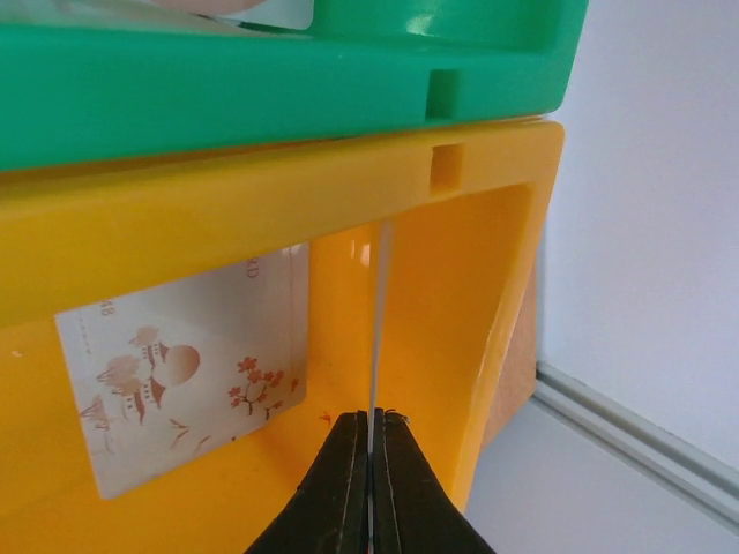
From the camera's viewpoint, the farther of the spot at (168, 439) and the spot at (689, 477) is the spot at (689, 477).
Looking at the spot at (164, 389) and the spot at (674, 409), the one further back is the spot at (674, 409).
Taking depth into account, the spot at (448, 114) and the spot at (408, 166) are 1.2 cm apart.
